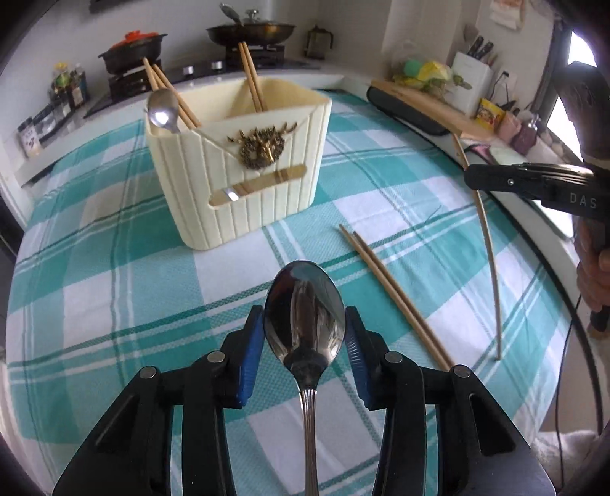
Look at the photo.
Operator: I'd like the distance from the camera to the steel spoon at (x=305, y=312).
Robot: roughly 11.0cm
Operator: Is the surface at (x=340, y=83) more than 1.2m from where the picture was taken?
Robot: no
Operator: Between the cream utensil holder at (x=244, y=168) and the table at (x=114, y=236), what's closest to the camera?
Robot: the cream utensil holder
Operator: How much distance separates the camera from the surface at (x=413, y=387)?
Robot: roughly 6.2cm
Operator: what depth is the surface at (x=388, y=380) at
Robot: roughly 7.1cm
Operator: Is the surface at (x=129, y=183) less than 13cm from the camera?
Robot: no
